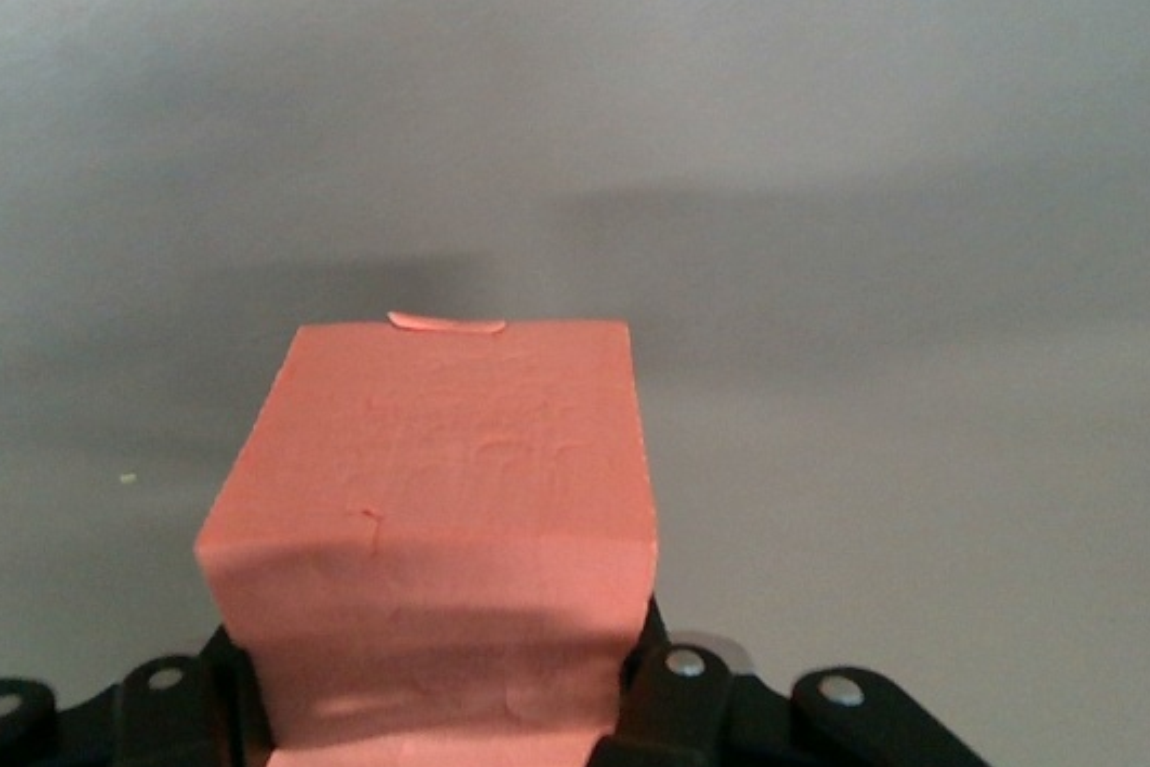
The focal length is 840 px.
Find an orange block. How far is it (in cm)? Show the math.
Location: (429, 540)
Edges: (198, 555), (655, 555)
Size in the image = 655 - 198 = 457 px
Actual size ≈ 6.4 cm
Depth = focal length · actual size / size in the image = 840 · 6.4 / 457 = 11.8 cm
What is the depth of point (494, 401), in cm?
14.7
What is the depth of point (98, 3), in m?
0.221
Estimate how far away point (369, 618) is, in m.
0.122
